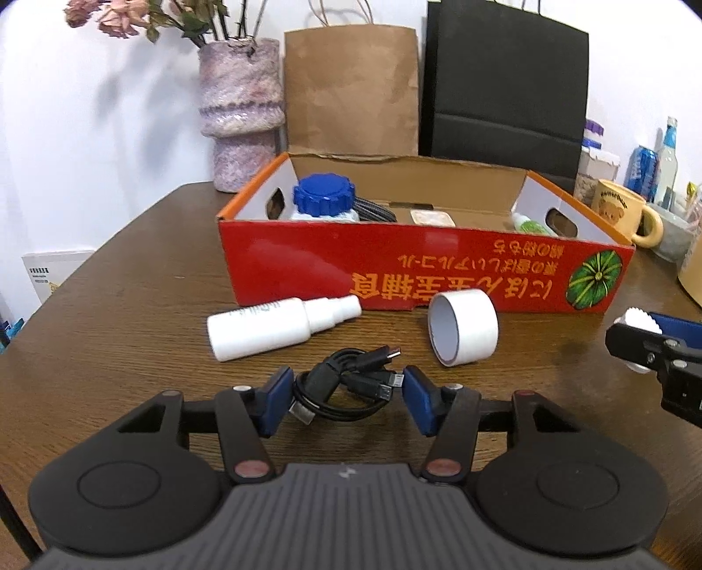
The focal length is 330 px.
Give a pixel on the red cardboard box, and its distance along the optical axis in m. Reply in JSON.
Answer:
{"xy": [395, 272], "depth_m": 0.215}

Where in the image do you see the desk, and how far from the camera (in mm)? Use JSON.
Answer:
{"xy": [132, 307], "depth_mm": 236}

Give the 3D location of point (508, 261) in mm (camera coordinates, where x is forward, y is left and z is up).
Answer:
(207, -110, 21)

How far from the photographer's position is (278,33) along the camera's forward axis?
41.6 cm

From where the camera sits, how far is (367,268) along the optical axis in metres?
0.214

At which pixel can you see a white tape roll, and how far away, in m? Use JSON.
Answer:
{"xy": [465, 333], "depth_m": 0.169}

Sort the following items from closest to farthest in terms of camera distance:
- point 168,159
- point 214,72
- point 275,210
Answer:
point 275,210
point 214,72
point 168,159

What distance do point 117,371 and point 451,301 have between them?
0.221 m

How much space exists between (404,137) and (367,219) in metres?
0.233

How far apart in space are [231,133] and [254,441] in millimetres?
447

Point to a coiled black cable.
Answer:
(347, 386)

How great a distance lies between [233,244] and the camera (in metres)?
0.205

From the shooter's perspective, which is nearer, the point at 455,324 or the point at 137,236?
the point at 455,324

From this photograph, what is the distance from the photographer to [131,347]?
0.650ft

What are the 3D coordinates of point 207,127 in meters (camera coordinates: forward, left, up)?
(0.402, 0.208, 0.241)

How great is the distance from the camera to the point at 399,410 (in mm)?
167

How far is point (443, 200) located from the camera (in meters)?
0.413

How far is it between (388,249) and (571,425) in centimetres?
15.3

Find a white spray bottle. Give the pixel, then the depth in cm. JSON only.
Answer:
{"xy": [272, 329], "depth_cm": 18.9}

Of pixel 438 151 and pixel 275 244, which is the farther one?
pixel 438 151

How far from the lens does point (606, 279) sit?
213 mm

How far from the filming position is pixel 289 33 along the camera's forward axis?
0.390 m
